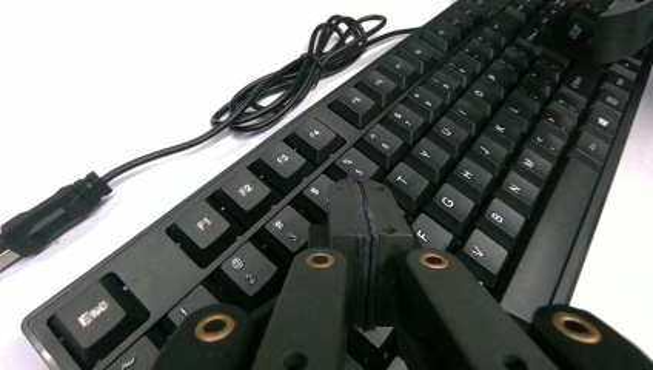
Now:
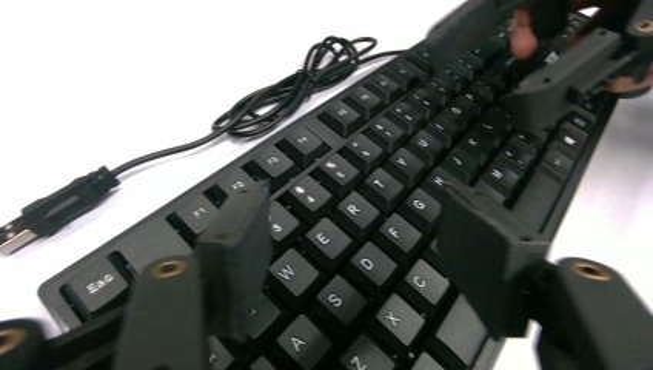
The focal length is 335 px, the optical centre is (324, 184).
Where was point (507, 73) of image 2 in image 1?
[530, 50]
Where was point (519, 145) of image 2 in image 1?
[550, 130]
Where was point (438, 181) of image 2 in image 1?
[466, 174]
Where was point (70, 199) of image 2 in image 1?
[55, 212]
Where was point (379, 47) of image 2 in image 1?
[389, 25]
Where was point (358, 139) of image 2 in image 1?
[375, 130]
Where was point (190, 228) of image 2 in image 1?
[194, 243]
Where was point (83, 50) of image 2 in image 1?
[63, 39]
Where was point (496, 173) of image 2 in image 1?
[528, 162]
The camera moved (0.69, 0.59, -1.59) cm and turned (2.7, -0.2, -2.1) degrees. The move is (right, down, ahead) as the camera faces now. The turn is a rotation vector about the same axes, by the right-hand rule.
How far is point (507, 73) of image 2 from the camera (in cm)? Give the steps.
Match in image 1: (530, 50)
Lens distortion: small
Corrected for the turn = (530, 50) rotated by (-2.7, 0.2, 2.1) degrees = (533, 75)
Disparity in x = 533 - 507 = 26 px
Pixels from centre = 533 - 324 = 209 px
Depth = (focal length * move right - pixels from centre * move ahead) / disparity = (335 * 0.69 - 209 * (-1.59)) / 26 = (231.15 - (-332.31)) / 26 = 563.46 / 26 = 21.7 cm
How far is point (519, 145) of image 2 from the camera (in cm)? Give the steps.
Match in image 1: (550, 130)
Lens distortion: small
Corrected for the turn = (550, 130) rotated by (-2.7, 0.2, 2.1) degrees = (552, 154)
Disparity in x = 552 - 519 = 33 px
Pixels from centre = 552 - 324 = 228 px
Depth = (focal length * move right - pixels from centre * move ahead) / disparity = (335 * 0.69 - 228 * (-1.59)) / 33 = (231.15 - (-362.52)) / 33 = 593.67 / 33 = 18.0 cm
